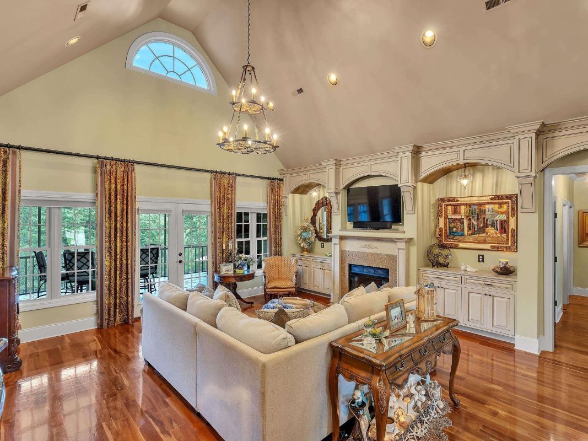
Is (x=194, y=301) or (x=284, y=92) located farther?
(x=284, y=92)

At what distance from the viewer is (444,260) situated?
5.06 m

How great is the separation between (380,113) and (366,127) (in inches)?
15.4

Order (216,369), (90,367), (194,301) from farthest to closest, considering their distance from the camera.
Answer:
(90,367), (194,301), (216,369)

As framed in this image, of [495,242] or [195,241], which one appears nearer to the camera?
[495,242]

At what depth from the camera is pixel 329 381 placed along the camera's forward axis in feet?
7.58

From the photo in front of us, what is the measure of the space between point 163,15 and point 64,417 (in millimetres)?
5878

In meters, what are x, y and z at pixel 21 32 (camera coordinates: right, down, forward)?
(-2.32, -1.61, 2.75)

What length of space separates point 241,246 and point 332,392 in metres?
4.80

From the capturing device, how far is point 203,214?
6.16m

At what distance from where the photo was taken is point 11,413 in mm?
2786

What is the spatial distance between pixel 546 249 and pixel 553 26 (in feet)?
8.56

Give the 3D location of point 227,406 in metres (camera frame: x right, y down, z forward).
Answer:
(-0.47, 1.34, 2.26)

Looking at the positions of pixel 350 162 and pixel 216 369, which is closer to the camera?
pixel 216 369

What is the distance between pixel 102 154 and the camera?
501 cm

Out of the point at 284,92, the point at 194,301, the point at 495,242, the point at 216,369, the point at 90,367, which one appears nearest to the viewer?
the point at 216,369

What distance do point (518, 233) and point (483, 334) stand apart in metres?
1.55

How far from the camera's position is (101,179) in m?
4.90

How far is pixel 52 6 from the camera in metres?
2.58

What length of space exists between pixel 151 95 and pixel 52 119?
59.5 inches

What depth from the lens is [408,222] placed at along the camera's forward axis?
523 centimetres

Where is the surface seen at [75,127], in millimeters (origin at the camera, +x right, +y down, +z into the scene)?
(-3247, -1392, 4761)

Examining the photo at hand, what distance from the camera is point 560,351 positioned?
12.6ft
